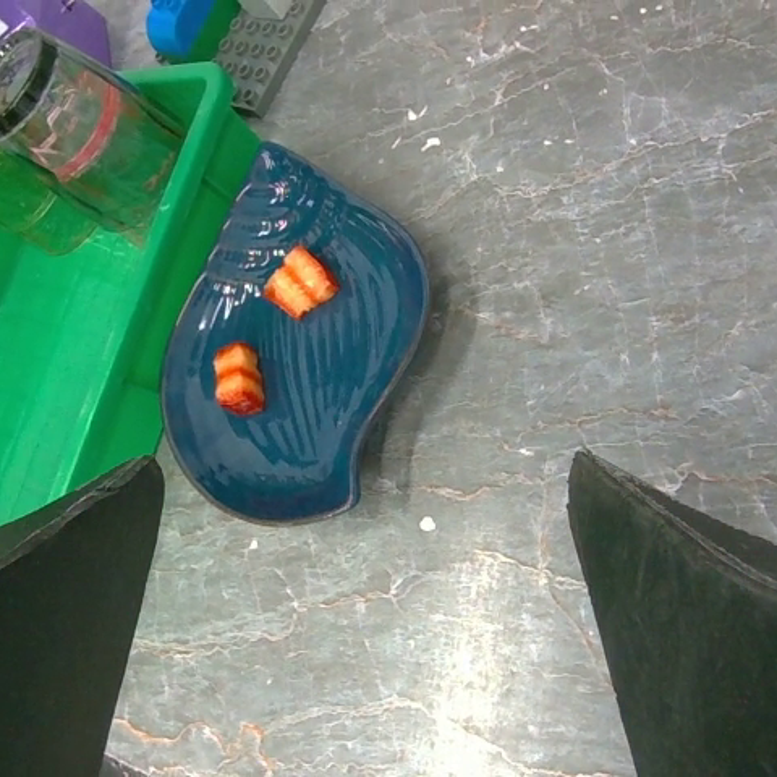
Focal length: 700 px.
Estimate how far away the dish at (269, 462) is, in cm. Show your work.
Real size ≈ 17.1 cm
Opposite edges: (228, 512), (350, 193)
Size in pixels = √((350 - 228)² + (512 - 193)²) = 342 px
Depth = focal length × real size / size in pixels = 700 × 17.1 / 342 = 35.0 cm
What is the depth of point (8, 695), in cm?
8.7
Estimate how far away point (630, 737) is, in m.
0.12
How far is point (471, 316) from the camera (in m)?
0.34
